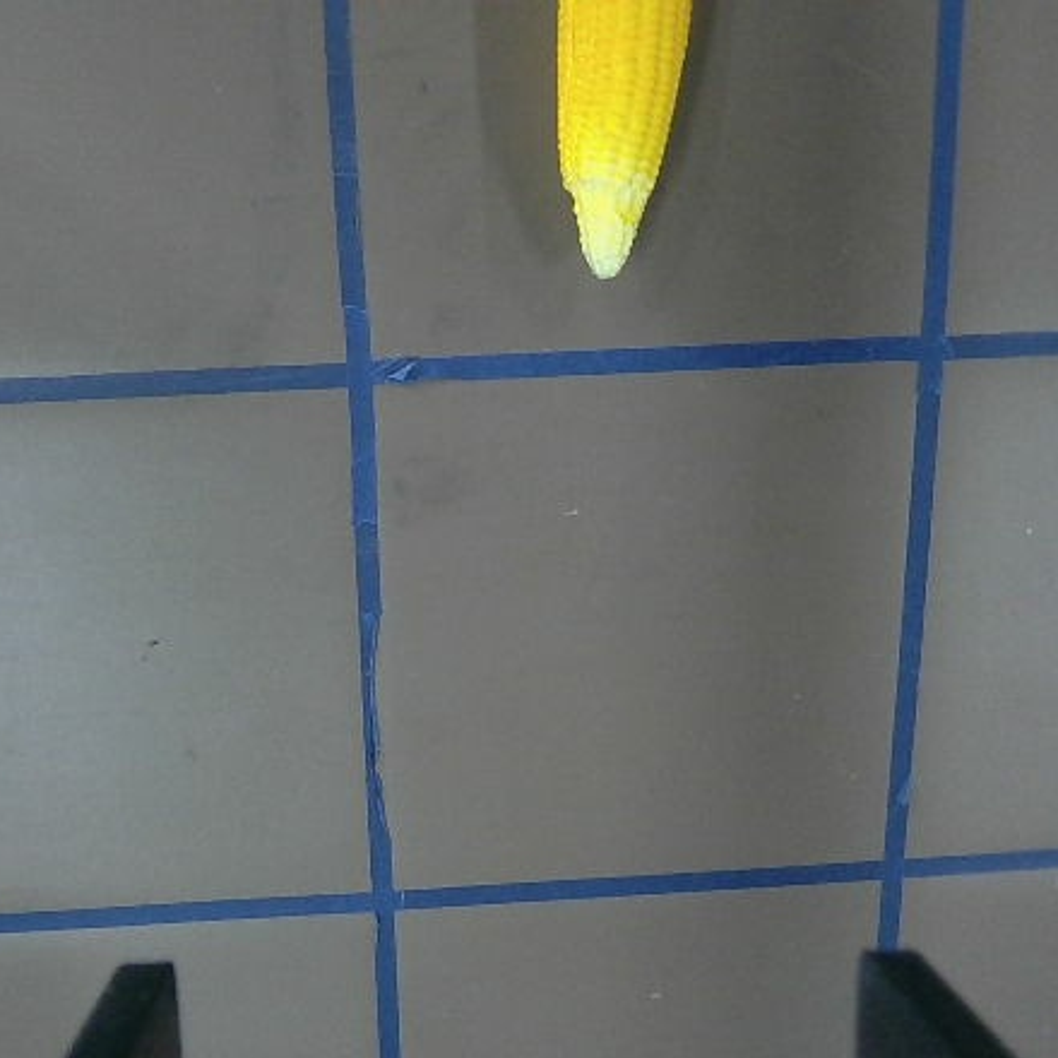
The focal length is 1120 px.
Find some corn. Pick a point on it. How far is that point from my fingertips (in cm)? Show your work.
Where the fingertips would meet: at (511, 982), depth ≈ 16.0 cm
Corn: at (619, 46), depth ≈ 39.0 cm
Forward = object depth - fingertip depth = 39.0 - 16.0 = 23.0 cm
Right of the fingertips ≈ 5.5 cm
Down from the fingertips ≈ -24.5 cm
Distance = √(forward² + right² + down²) = √(23.0² + 5.5² + (-24.5)²) = 34.1 cm
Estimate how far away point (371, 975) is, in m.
0.528
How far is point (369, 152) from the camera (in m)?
0.434
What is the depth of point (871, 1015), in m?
0.141
